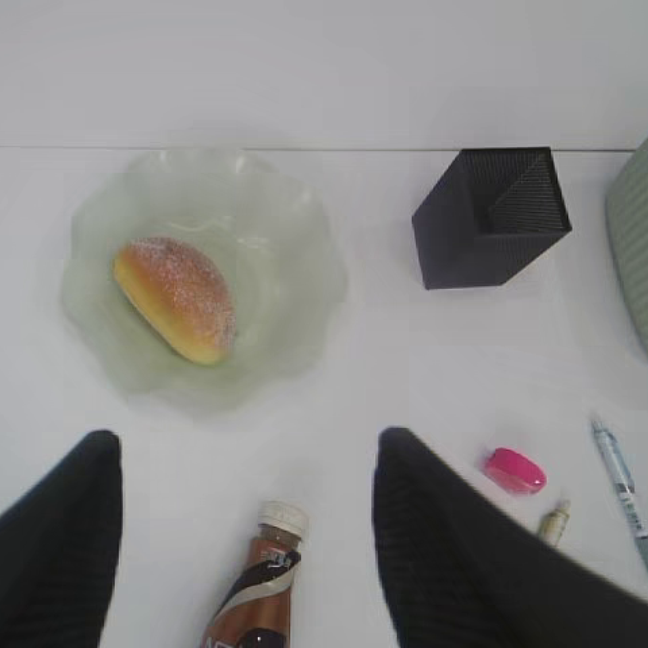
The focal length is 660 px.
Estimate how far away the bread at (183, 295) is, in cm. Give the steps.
True size ~ 11.1 cm
Opposite edges: (135, 240), (230, 349)
Size in pixels = sqrt((230 - 135)**2 + (349 - 240)**2) = 145 px
Distance from the camera = focal length * true size / size in pixels = 660 * 11.1 / 145 = 50.5 cm
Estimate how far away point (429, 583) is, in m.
0.092
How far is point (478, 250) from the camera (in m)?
0.502
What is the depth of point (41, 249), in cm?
56.1
